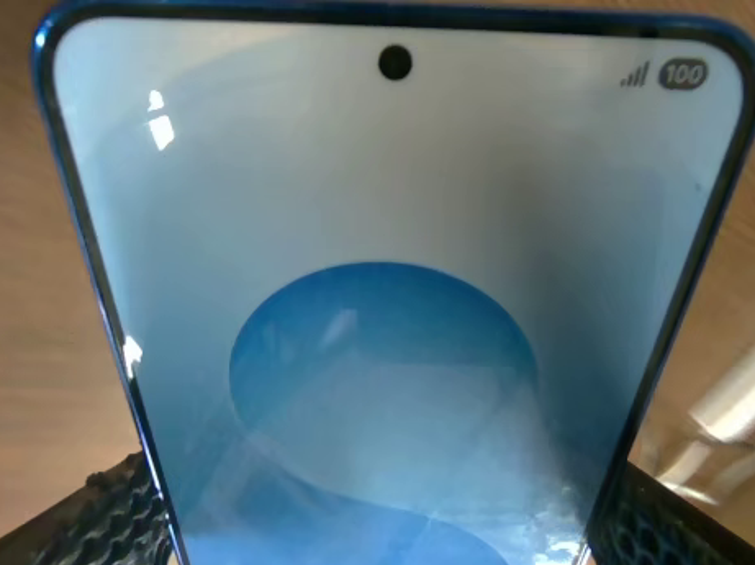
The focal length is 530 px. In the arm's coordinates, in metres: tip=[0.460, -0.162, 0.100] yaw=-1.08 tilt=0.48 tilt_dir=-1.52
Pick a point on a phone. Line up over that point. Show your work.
Phone: pixel (400, 190)
Where the gripper would land: (386, 483)
Offset right in the picture ≈ 0.001 m
Offset up in the picture ≈ 0.057 m
Picture right, in the arm's axes = (cos(yaw), sin(yaw)) = (cos(-1.08), sin(-1.08)) = (0.471, -0.882)
Picture up, in the arm's axes = (-sin(yaw), cos(yaw)) = (0.882, 0.471)
Move = offset right × picture right + offset up × picture up = 0.001 × (0.471, -0.882) + 0.057 × (0.882, 0.471) = (0.051, 0.026) m
New position = tip + move = (0.460, -0.162) + (0.051, 0.026) = (0.511, -0.136) m
Distance to move = √(0.051² + 0.026²) = 0.057 m
Lined up to begin with (within 0.02 m)? 0.057 ≥ 0.02, so no
